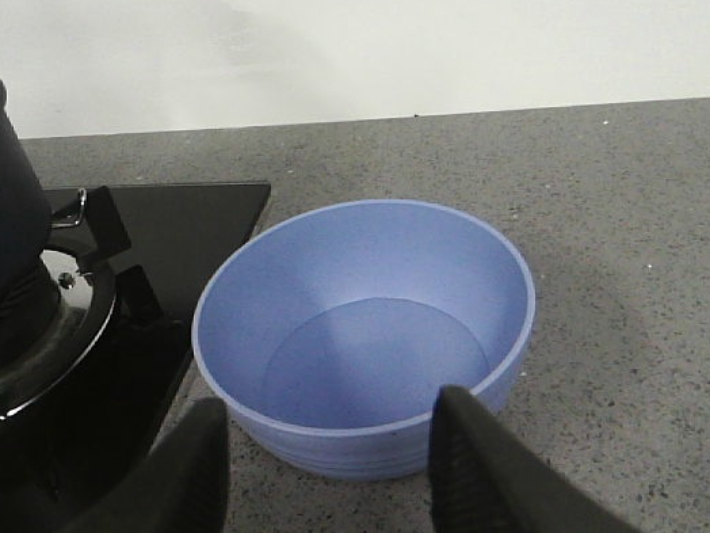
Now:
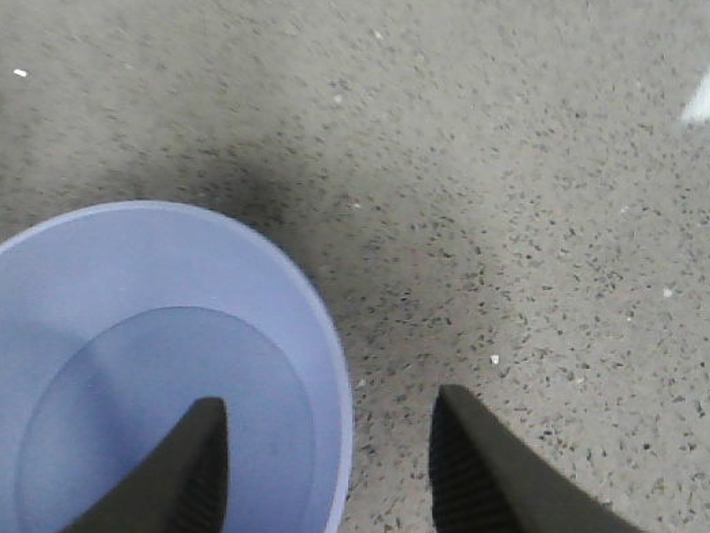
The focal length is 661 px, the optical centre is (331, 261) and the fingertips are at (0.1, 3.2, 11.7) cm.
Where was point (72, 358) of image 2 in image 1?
[314, 318]
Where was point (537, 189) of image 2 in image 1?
[670, 276]
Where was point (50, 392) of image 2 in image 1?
[294, 335]
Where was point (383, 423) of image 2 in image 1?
[540, 399]
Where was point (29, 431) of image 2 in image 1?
[276, 353]
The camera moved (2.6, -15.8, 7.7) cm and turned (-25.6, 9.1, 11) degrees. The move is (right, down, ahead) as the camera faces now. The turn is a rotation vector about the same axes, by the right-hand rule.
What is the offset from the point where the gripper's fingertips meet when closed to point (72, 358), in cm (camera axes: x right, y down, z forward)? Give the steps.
Same point in image 1: (314, 318)
Lens distortion: small
Without the rotation = (314, 318) rotated by (25.6, -9.1, -11) degrees = (184, 25)
Shift in y = 25 - 358 = -333 px
Pixels from centre = 25 - 261 = -236 px
Depth = (focal length * move down - pixels from centre * move ahead) / shift = (661 * (-15.8) - (-236) * 7.7) / (-333) = (-10443.8 - (-1817.2)) / (-333) = -8626.6 / (-333) = 25.9 cm
Right of the camera = (x - centre x) * depth / focal length = (72 - 331) * 25.9 / 661 = -10.1 cm
Down from the camera = (y - centre y) * depth / focal length = (358 - 261) * 25.9 / 661 = 3.8 cm
Offset = (right, down, depth) - fingertips = (-10.1, 3.8, 25.9) - (0.1, 3.2, 11.7) = (-10.2, 0.6, 14.2) cm
Is that point where the fingertips would close? no
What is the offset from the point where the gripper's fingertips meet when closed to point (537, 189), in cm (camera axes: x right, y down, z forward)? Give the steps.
Same point in image 1: (670, 276)
Lens distortion: small
Without the rotation = (670, 276) rotated by (25.6, -9.1, -11) degrees = (543, -88)
Shift in y = -88 - 189 = -277 px
Pixels from centre = -88 - 261 = -349 px
Depth = (focal length * move down - pixels from centre * move ahead) / shift = (661 * (-15.8) - (-349) * 7.7) / (-277) = (-10443.8 - (-2687.3)) / (-277) = -7756.5 / (-277) = 28.0 cm
Right of the camera = (x - centre x) * depth / focal length = (537 - 331) * 28.0 / 661 = 8.7 cm
Down from the camera = (y - centre y) * depth / focal length = (189 - 261) * 28.0 / 661 = -3.0 cm
Offset = (right, down, depth) - fingertips = (8.7, -3.0, 28.0) - (0.1, 3.2, 11.7) = (8.6, -6.2, 16.3) cm
Is that point where the fingertips would close? no
